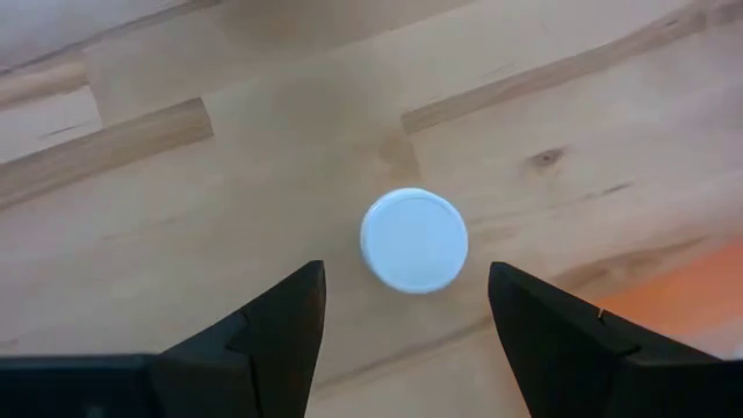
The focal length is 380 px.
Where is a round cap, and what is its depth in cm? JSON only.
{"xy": [413, 230], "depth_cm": 13.0}
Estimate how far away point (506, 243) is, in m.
0.201
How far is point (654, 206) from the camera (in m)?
0.203
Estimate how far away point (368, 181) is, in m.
0.199
